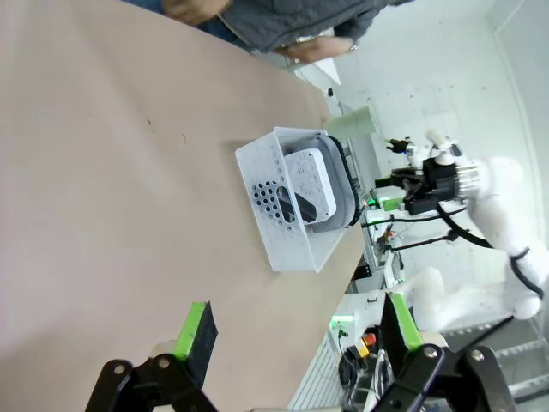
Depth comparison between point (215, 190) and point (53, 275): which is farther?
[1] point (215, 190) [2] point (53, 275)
1
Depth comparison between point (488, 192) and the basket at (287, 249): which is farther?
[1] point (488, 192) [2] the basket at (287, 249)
1
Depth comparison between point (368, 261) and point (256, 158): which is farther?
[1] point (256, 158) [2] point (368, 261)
2
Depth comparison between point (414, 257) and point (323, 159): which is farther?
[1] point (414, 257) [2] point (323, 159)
1
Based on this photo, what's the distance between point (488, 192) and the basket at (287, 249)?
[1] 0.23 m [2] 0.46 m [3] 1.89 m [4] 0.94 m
2
